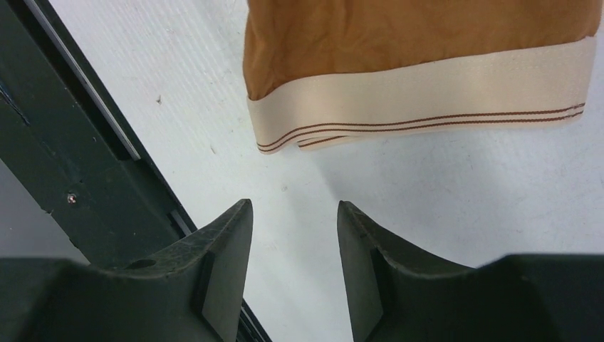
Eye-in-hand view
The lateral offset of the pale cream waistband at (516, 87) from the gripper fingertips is 11 cm to the right.
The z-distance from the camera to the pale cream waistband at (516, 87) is 15 cm.
